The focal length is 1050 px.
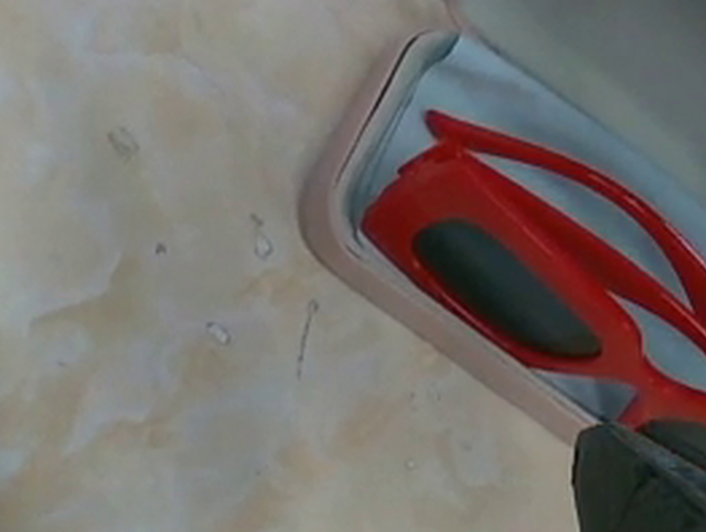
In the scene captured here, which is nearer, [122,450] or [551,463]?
[122,450]

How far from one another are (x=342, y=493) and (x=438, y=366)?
0.137 ft

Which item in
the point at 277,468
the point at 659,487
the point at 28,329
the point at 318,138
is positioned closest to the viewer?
the point at 659,487

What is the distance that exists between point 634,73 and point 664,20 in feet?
0.08

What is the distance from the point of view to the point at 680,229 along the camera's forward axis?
0.28 metres

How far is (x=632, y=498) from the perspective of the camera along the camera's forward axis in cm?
12.8

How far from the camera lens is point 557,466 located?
0.27 meters

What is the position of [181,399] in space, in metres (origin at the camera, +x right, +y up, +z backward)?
(-0.038, -0.029, -0.226)

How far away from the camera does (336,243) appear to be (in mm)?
243

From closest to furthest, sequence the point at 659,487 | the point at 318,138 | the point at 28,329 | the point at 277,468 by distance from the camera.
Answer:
the point at 659,487, the point at 28,329, the point at 277,468, the point at 318,138

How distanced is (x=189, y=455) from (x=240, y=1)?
0.360 feet

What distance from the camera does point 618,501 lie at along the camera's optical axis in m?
0.13

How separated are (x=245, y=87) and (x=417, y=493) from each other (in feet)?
0.34

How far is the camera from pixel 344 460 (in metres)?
0.24

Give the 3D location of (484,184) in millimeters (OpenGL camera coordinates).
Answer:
(27, 17, -219)

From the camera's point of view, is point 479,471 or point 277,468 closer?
point 277,468

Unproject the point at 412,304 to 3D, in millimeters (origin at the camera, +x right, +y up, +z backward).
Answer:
(14, -9, -249)

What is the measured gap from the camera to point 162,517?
8.58 inches

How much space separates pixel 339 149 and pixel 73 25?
0.219 ft

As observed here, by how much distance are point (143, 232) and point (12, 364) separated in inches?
1.64

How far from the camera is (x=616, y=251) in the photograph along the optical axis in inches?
9.90

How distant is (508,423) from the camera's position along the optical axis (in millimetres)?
269

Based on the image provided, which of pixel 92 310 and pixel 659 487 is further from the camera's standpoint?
pixel 92 310
